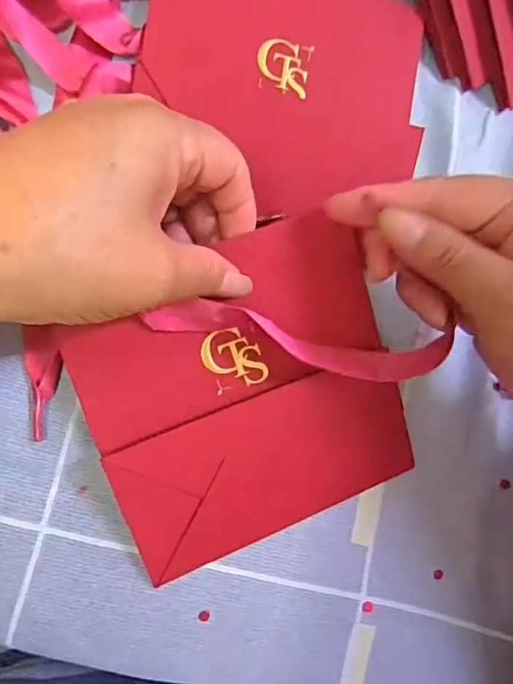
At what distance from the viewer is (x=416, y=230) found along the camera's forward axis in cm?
18.4

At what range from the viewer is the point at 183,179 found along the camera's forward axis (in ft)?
0.543

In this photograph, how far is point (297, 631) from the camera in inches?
9.28

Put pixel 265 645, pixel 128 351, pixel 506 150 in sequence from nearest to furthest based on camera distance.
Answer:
pixel 128 351, pixel 265 645, pixel 506 150

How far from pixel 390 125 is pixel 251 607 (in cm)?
24.5

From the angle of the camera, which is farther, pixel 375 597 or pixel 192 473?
pixel 375 597

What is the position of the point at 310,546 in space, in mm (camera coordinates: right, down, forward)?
(27, 101, 241)

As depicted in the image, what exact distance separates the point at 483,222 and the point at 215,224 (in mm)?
105

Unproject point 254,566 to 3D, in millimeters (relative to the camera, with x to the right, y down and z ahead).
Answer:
(-1, 108, 234)

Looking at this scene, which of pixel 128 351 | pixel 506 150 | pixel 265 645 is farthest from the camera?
pixel 506 150

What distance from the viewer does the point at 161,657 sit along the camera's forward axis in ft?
0.728

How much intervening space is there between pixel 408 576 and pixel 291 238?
0.594 feet

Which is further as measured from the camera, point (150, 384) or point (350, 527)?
point (350, 527)

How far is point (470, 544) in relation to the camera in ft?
0.836

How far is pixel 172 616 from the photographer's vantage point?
0.225m

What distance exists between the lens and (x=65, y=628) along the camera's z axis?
21.6 cm

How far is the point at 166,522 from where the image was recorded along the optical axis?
217 millimetres

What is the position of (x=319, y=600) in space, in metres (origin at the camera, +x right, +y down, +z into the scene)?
(0.031, 0.127, 0.239)

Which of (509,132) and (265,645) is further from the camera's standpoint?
(509,132)

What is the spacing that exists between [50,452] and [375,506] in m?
0.160

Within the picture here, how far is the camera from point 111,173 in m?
0.141

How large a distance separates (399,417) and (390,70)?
0.176 metres
